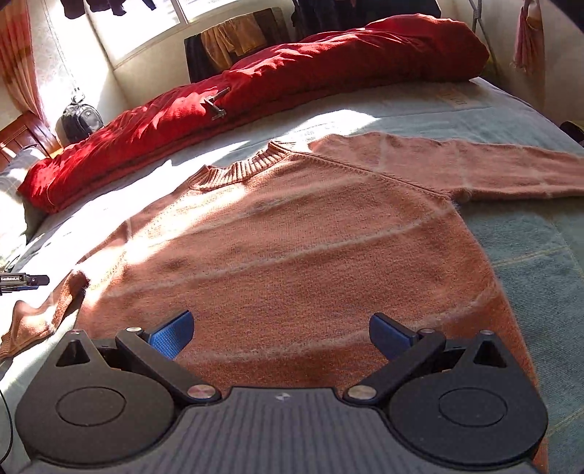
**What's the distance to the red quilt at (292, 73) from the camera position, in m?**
0.553

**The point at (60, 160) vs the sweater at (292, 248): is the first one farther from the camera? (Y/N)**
Y

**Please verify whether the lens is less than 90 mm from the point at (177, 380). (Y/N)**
Y

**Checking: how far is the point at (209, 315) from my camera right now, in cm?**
23.2

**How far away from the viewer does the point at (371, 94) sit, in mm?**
524

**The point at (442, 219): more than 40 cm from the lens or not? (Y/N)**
N

